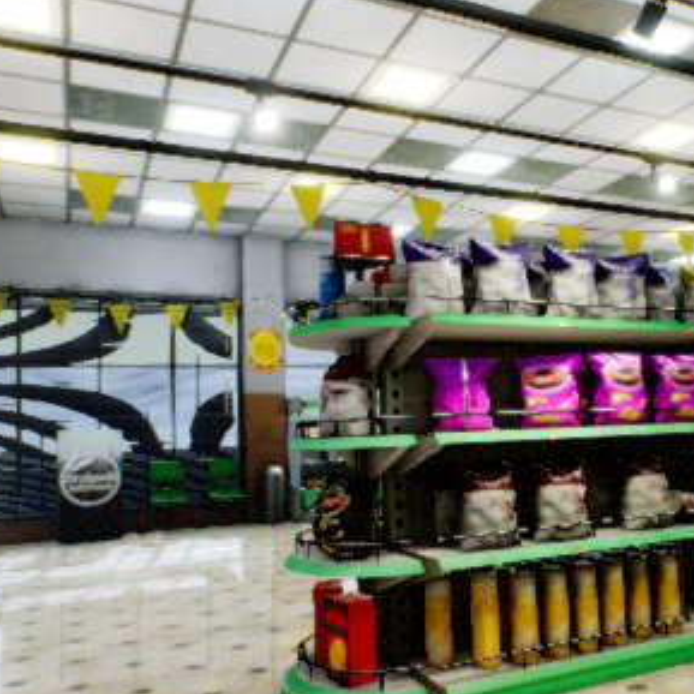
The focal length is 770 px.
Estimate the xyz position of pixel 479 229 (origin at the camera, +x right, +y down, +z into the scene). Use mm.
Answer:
(2434, -2099, 13609)

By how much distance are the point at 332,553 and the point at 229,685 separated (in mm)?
1202

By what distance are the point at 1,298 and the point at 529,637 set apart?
1109 cm

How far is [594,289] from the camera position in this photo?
13.7 feet

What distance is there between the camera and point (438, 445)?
3.68 metres

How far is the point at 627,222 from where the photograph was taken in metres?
13.0

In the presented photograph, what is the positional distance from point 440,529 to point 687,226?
1134cm

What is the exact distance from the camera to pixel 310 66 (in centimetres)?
786

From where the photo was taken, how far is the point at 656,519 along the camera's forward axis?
4079mm

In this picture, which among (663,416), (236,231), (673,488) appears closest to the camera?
(663,416)

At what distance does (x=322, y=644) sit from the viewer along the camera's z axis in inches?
162

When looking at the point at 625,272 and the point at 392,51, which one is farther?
the point at 392,51

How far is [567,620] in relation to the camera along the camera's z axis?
3832 mm

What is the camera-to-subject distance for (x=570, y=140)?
5217mm

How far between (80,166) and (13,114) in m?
1.62

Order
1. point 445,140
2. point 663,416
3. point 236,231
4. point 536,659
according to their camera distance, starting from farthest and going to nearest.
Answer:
1. point 236,231
2. point 445,140
3. point 663,416
4. point 536,659

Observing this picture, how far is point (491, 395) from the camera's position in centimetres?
444

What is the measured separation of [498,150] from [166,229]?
20.7 feet

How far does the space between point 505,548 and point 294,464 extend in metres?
10.2

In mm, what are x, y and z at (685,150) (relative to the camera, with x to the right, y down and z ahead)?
(4516, -2633, 9629)

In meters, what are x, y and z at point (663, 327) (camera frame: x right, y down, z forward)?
(1.82, -0.11, 4.14)

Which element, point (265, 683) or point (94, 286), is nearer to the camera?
point (265, 683)

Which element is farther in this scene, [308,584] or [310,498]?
[310,498]
